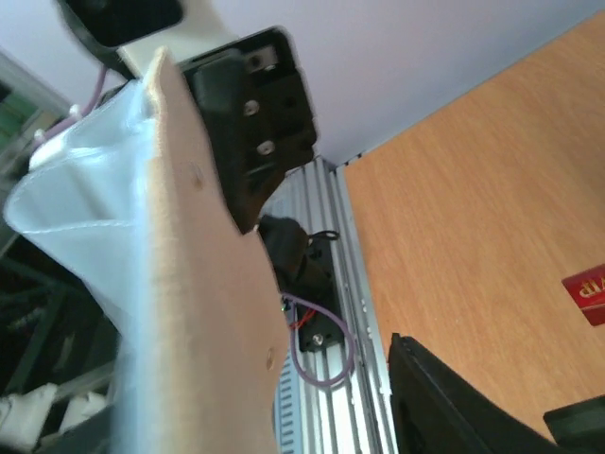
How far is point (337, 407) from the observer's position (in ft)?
1.49

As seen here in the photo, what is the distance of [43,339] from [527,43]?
390.1cm

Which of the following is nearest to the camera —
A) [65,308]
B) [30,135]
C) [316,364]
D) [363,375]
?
[363,375]

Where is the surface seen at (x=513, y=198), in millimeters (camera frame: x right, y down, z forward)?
(267, -33, 460)

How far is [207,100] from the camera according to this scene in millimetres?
150

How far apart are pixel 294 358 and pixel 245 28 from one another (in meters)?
0.51

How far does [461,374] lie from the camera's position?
0.39m

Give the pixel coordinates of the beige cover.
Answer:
(203, 284)

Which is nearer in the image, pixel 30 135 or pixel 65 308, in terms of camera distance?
pixel 30 135

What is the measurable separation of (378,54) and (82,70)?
50.2 centimetres

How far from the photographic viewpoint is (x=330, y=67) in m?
0.64

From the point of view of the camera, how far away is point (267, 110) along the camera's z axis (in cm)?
18.7

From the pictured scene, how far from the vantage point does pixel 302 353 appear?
526mm

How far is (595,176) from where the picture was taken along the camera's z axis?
41.3 cm

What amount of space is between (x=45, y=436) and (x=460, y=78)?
1138 mm

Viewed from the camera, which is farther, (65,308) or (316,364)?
(65,308)

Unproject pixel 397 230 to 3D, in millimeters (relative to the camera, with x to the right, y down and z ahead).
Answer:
(144, 9, 548)

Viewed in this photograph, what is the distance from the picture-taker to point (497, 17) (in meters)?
0.60
